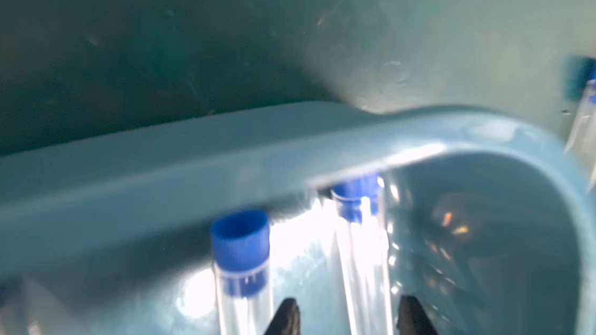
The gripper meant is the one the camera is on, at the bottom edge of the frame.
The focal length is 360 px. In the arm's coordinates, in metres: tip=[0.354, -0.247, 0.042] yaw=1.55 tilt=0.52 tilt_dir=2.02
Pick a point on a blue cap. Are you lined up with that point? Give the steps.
Blue cap: at (239, 234)
Where the gripper would land: (312, 264)
Gap right in the image ≈ -0.024 m
Gap up in the image ≈ 0.022 m
Image right, in the arm's axes = (cos(yaw), sin(yaw)) = (cos(1.55), sin(1.55)) = (0.021, 1.000)
Image up, in the arm's axes = (-sin(yaw), cos(yaw)) = (-1.000, 0.021)
Move = gap right × image right + gap up × image up = -0.024 × (0.021, 1.000) + 0.022 × (-1.000, 0.021) = (-0.023, -0.024) m
New position = tip + move = (0.354, -0.247) + (-0.023, -0.024) = (0.331, -0.271) m
Length of the move = √((-0.023)² + (-0.024)²) = 0.033 m
Lined up (within 0.02 m)? 0.033 ≥ 0.02, so no
